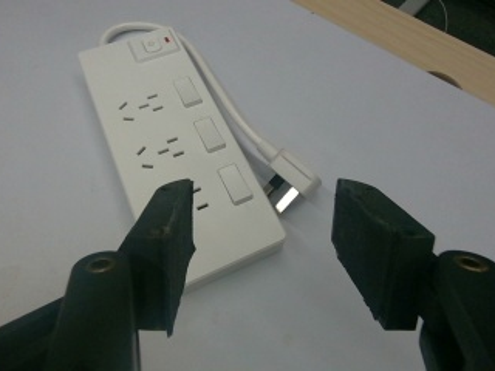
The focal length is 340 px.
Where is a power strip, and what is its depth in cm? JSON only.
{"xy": [170, 139], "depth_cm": 24.7}
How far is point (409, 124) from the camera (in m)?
0.29
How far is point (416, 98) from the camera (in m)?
0.30
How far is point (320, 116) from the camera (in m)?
0.29
